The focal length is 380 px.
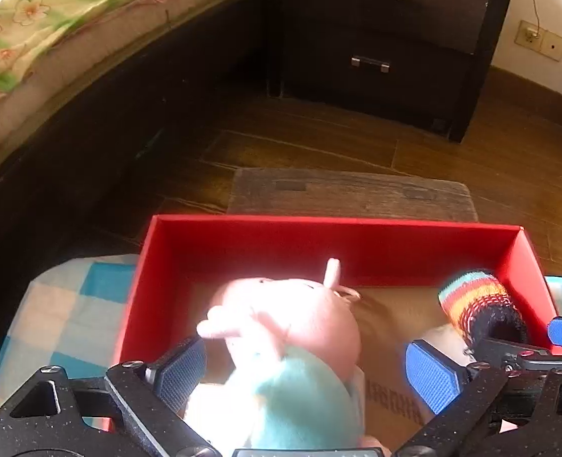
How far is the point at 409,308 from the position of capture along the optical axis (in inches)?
11.15

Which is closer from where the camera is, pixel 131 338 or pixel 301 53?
pixel 131 338

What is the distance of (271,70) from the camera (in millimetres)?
940

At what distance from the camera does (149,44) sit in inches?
20.16

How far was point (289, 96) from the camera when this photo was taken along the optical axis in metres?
0.992

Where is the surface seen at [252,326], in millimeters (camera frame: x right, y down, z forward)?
(-14, 47, 179)

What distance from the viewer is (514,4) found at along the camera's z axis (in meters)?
0.835

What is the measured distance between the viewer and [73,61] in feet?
1.242

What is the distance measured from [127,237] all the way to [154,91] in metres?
0.280

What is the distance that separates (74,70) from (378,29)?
63.8cm

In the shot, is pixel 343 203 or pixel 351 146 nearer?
pixel 343 203

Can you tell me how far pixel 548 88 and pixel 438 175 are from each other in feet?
2.143

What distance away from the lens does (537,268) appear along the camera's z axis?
22.8 cm

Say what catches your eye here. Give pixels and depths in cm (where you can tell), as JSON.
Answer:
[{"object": "dark two-drawer nightstand", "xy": [385, 24], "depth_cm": 72.8}, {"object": "red box", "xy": [335, 222], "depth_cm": 25.5}, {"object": "rolled striped sock", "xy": [481, 301]}, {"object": "floral cover", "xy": [8, 19]}, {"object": "pink pig plush", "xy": [305, 321], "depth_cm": 20.0}]

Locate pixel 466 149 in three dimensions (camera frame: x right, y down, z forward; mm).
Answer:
(469, -210, 868)

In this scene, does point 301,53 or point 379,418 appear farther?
point 301,53

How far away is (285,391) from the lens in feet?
0.504

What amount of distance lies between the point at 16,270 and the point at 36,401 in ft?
1.302
